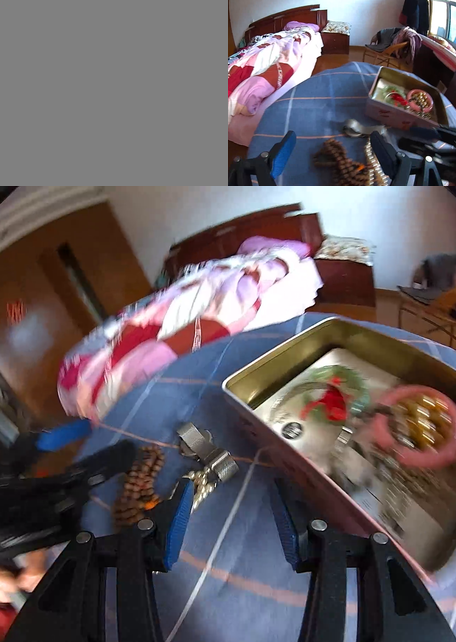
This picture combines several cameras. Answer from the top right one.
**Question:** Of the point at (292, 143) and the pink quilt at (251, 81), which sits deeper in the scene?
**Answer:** The pink quilt at (251, 81)

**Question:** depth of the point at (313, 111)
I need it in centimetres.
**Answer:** 20.6cm

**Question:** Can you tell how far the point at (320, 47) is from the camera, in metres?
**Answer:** 1.704m

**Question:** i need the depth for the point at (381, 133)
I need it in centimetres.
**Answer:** 17.6cm

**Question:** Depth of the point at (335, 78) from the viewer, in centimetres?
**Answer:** 28.5cm

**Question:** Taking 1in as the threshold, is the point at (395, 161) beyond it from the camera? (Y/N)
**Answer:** Y

